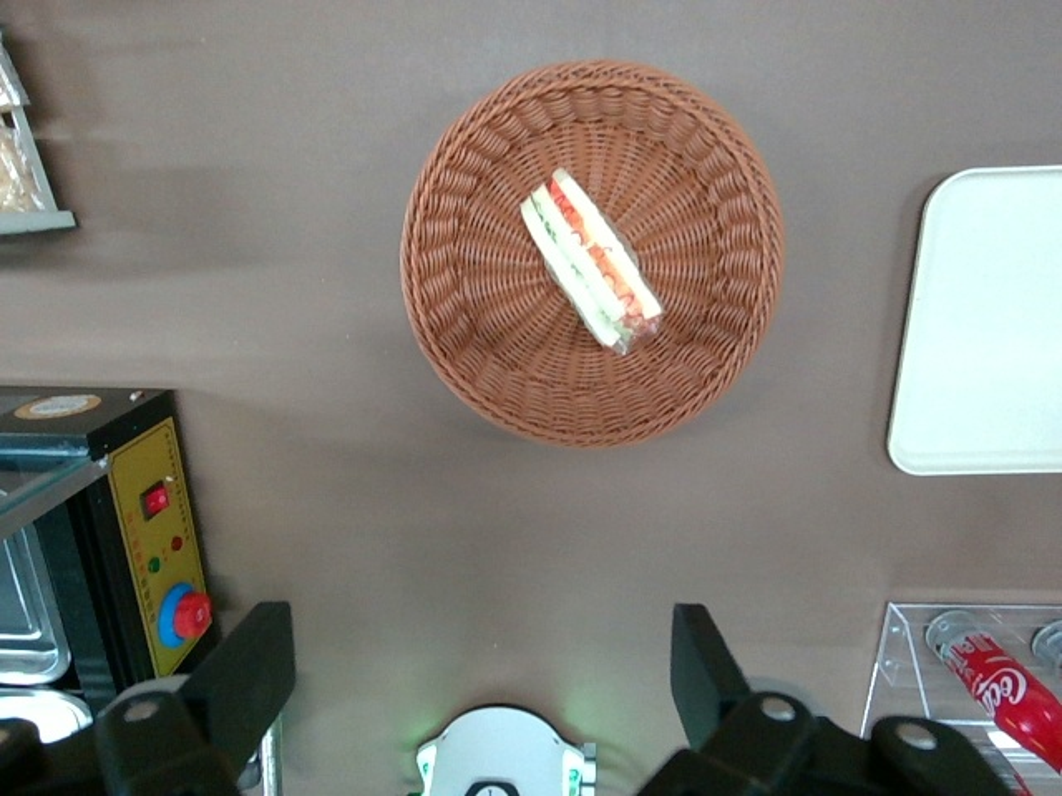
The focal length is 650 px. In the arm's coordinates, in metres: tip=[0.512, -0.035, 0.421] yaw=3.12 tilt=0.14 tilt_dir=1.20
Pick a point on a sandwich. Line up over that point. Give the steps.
Sandwich: at (593, 259)
Spot straight below the gripper: (541, 327)
Error right in the picture ≈ 0.040 m
Error up in the picture ≈ 0.063 m
Picture right, in the arm's axes = (cos(yaw), sin(yaw)) = (cos(3.12), sin(3.12)) = (-1.000, 0.022)
Picture up, in the arm's axes = (-sin(yaw), cos(yaw)) = (-0.022, -1.000)
Move = error right × picture right + error up × picture up = 0.040 × (-1.000, 0.022) + 0.063 × (-0.022, -1.000) = (-0.041, -0.062) m
Goal = tip + move = (0.512, -0.035) + (-0.041, -0.062) = (0.471, -0.097) m
Length of the move = √((-0.041)² + (-0.062)²) = 0.074 m
Lined up already (within 0.02 m)? 0.074 ≥ 0.02, so no
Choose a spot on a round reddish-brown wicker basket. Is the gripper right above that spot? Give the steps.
Round reddish-brown wicker basket: at (482, 357)
Spot straight below the gripper: (541, 327)
Error right in the picture ≈ -0.050 m
Error up in the picture ≈ -0.024 m
Picture right, in the arm's axes = (cos(yaw), sin(yaw)) = (cos(3.12), sin(3.12)) = (-1.000, 0.022)
Picture up, in the arm's axes = (-sin(yaw), cos(yaw)) = (-0.022, -1.000)
Move = error right × picture right + error up × picture up = -0.050 × (-1.000, 0.022) + (-0.024) × (-0.022, -1.000) = (0.051, 0.023) m
Goal = tip + move = (0.512, -0.035) + (0.051, 0.023) = (0.563, -0.012) m
Length of the move = √(0.051² + 0.023²) = 0.056 m
Lined up (within 0.02 m)? 0.056 ≥ 0.02, so no
